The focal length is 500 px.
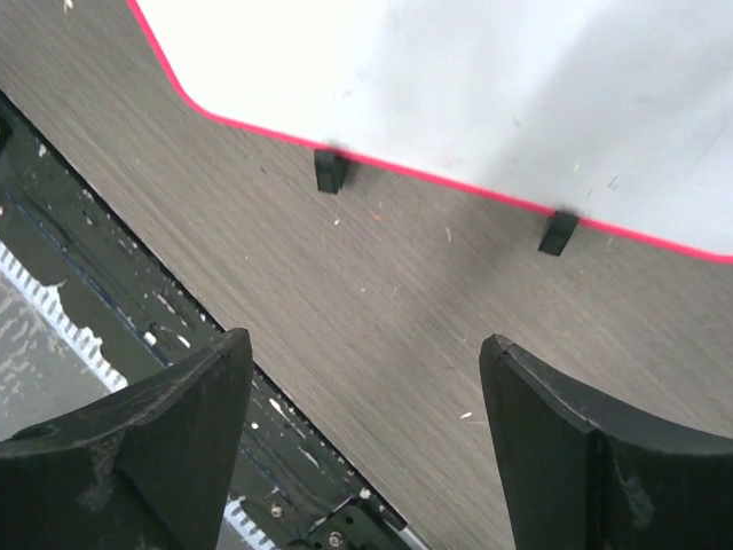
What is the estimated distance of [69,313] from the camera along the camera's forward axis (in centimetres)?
43.2

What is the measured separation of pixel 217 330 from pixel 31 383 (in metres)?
0.22

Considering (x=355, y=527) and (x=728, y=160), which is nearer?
(x=728, y=160)

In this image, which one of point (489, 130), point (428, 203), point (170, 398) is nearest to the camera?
point (170, 398)

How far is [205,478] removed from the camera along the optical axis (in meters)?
0.11

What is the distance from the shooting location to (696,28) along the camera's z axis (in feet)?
0.54

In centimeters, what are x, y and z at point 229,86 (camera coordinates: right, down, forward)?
(-8.0, -11.1, 29.4)

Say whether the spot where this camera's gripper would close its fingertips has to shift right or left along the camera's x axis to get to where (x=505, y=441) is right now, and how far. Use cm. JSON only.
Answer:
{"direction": "right", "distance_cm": 3.5}

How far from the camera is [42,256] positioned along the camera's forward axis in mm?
429

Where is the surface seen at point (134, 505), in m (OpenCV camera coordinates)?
(-0.036, 0.036, 0.076)

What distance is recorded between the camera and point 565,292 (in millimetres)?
300

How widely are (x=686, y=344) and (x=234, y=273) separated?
303mm

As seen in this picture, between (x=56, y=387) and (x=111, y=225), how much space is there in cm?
17.2

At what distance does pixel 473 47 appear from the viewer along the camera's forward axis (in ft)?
0.67

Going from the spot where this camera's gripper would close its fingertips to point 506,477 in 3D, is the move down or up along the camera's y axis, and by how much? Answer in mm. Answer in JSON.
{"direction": "down", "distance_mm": 30}

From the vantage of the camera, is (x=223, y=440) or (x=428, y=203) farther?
(x=428, y=203)

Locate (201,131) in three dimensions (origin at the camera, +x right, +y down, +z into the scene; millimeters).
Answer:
(-119, -104, 360)

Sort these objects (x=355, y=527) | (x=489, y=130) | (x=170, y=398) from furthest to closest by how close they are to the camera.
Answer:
(x=355, y=527), (x=489, y=130), (x=170, y=398)

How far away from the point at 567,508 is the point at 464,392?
0.840ft

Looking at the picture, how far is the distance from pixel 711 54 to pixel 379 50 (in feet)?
0.43

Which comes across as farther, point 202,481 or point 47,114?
point 47,114

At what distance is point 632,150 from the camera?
0.21 m

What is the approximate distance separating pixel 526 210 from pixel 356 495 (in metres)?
0.25

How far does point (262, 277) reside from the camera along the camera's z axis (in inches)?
14.47

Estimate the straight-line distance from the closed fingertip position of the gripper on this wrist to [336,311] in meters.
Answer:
0.20

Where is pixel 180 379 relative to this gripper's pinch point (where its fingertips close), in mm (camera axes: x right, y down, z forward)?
(-38, 2, -46)

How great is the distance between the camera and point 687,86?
0.18 meters
